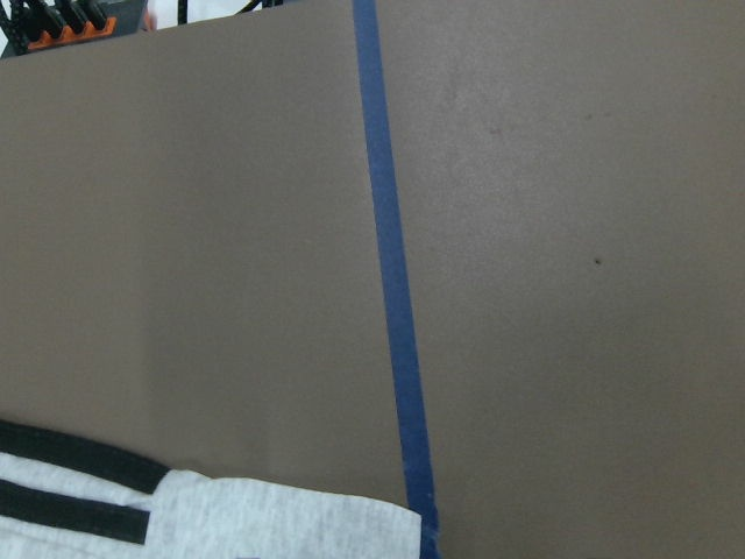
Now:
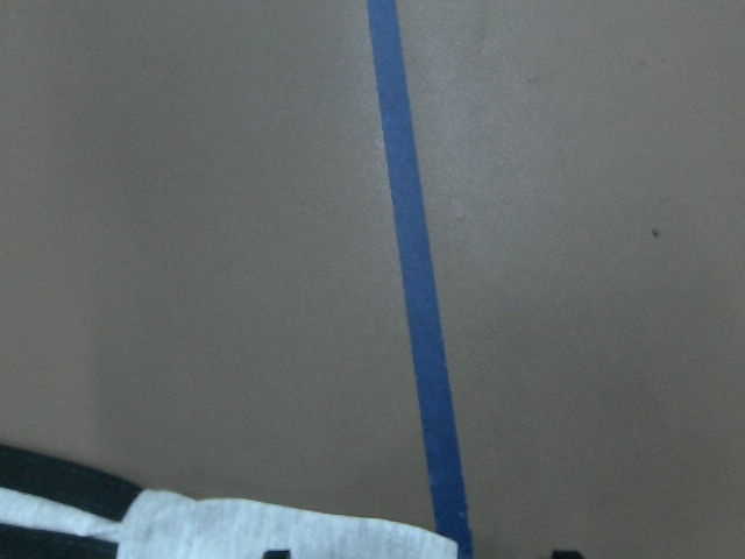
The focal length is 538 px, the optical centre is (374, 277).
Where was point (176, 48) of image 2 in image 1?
[202, 107]
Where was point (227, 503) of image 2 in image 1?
[237, 481]
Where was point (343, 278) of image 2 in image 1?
[335, 298]
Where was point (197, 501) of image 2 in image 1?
[213, 479]
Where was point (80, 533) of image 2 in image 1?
[120, 503]
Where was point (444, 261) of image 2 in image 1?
[418, 284]
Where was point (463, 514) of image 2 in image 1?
[431, 495]
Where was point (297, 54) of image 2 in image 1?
[300, 111]
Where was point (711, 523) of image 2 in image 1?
[640, 506]
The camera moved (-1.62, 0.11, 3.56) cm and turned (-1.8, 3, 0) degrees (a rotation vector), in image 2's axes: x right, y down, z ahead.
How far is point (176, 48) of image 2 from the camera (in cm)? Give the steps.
Match in image 1: (202, 107)
Lens distortion: small
With the camera's turn undone = (202, 107) rotated by (1.8, -3, 0) degrees = (168, 85)
Shift in y = 85 − 48 = 37 px
Pixels from centre = 85 − 277 = -192 px
Depth = (focal length × move down − pixels from centre × move ahead) ÷ shift = (538 × 0.11 − (-192) × 3.56) ÷ 37 = (59.18 − (-683.52)) ÷ 37 = 742.7 ÷ 37 = 20.1 cm
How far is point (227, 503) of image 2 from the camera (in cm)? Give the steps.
Match in image 1: (237, 481)
Lens distortion: small
With the camera's turn undone = (237, 481) rotated by (1.8, -3, 0) degrees = (208, 465)
Shift in y = 465 − 503 = -38 px
Pixels from centre = 465 − 277 = 188 px
Depth = (focal length × move down − pixels from centre × move ahead) ÷ shift = (538 × 0.11 − 188 × 3.56) ÷ (-38) = (59.18 − 669.28) ÷ (-38) = -610.1 ÷ (-38) = 16.1 cm
